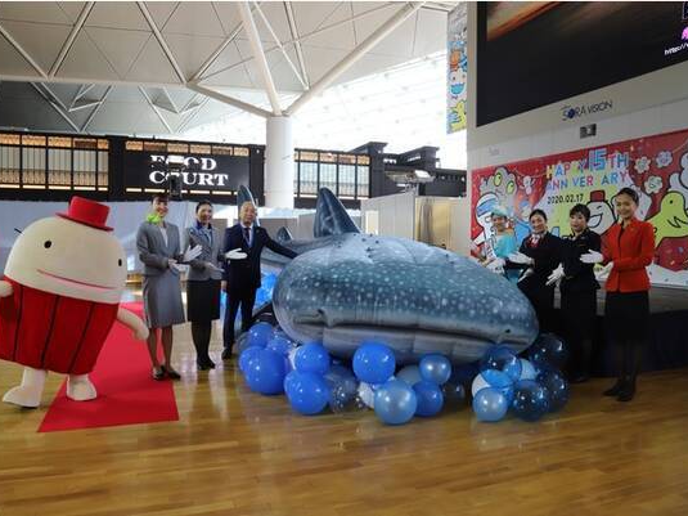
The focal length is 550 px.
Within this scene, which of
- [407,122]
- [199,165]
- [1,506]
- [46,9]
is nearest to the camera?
[1,506]

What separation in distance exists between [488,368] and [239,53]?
45.2 ft

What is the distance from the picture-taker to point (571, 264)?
409 centimetres

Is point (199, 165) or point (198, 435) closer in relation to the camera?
point (198, 435)

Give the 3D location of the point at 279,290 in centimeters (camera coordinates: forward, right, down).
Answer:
(384, -45, 23)

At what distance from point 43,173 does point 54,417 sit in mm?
15738

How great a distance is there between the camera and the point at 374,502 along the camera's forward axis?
226 centimetres

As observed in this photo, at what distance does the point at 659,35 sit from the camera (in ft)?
21.3

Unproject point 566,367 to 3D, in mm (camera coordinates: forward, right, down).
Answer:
(4453, 1782, 877)

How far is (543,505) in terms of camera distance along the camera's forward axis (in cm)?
228

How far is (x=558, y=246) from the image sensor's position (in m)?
4.23

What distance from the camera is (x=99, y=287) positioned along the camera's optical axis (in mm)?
3403

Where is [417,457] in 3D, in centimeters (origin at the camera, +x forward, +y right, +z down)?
(277, 37, 100)

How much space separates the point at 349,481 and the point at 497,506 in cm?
64

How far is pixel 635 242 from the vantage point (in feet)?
12.3

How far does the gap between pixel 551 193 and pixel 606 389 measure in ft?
14.1

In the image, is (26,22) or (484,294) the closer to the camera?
(484,294)

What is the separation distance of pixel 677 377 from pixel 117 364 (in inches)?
185

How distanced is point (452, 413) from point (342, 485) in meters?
1.28

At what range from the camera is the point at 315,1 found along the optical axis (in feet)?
43.9

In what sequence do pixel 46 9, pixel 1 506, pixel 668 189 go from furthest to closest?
pixel 46 9
pixel 668 189
pixel 1 506

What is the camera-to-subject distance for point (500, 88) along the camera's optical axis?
359 inches

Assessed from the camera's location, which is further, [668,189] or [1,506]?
[668,189]
